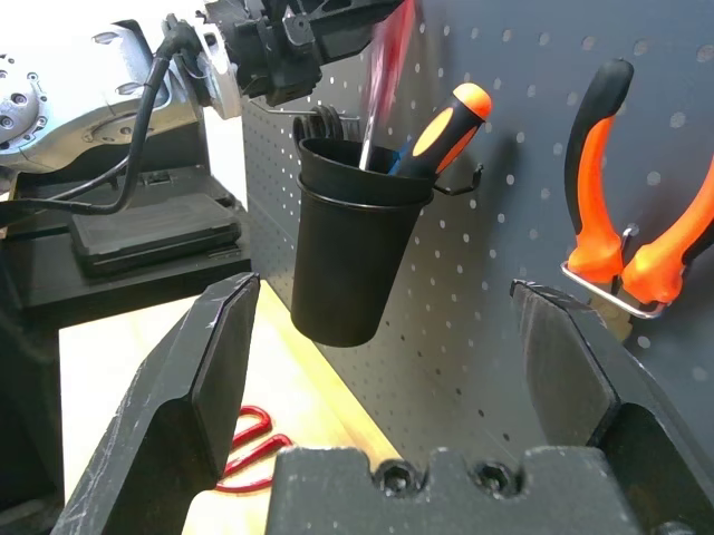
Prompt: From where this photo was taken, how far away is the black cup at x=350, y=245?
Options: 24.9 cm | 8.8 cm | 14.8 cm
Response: 24.9 cm

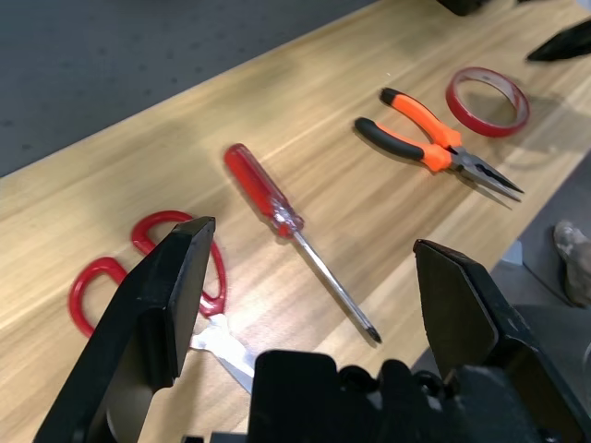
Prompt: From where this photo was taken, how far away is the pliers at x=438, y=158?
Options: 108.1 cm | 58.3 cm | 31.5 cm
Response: 31.5 cm

